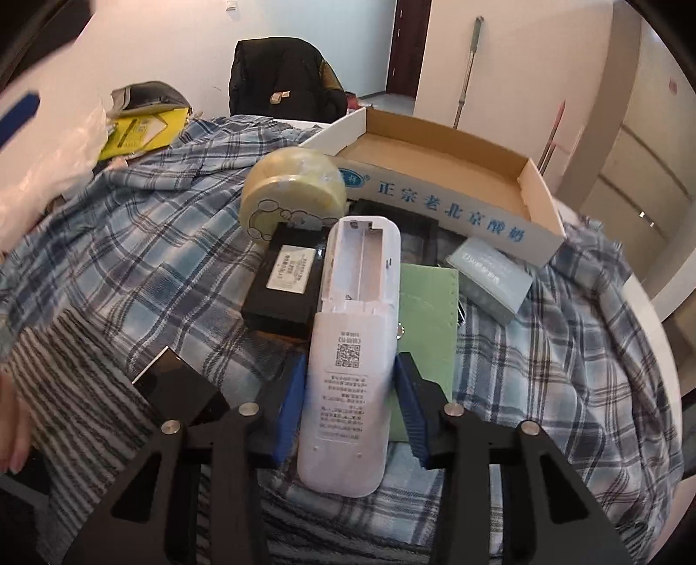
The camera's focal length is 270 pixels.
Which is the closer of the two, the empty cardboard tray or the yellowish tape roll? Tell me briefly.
The yellowish tape roll.
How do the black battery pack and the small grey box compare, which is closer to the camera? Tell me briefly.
Closer: the black battery pack
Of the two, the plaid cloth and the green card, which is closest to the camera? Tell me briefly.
The green card is closest.
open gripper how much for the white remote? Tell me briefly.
roughly 36 mm
